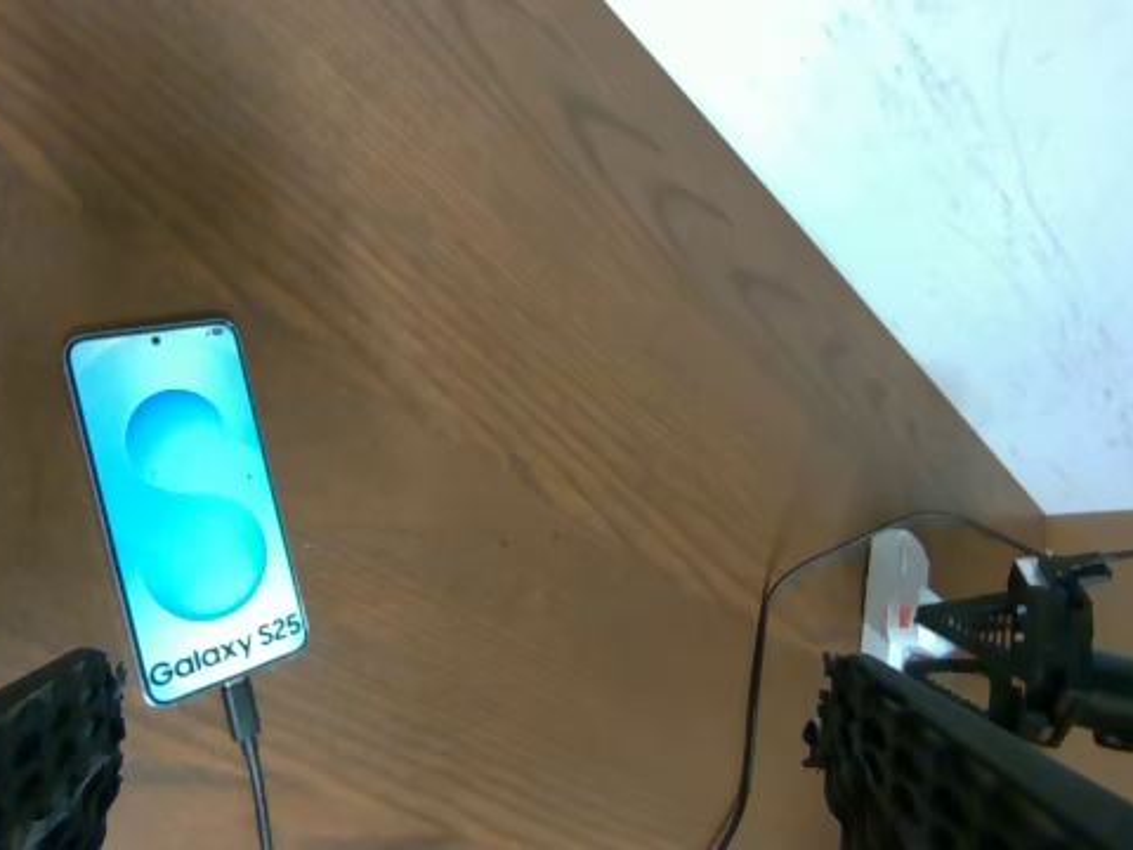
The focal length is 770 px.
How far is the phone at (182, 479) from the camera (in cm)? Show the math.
Physical span ~ 14.4 cm
Edges: (147, 330), (230, 679)
Span in the image = sqrt((230 - 147)**2 + (679 - 330)**2) = 359 px
Depth = focal length * physical span / span in the image = 770 * 14.4 / 359 = 30.9 cm
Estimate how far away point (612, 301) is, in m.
0.500
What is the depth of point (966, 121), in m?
0.540
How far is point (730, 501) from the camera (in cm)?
55.2
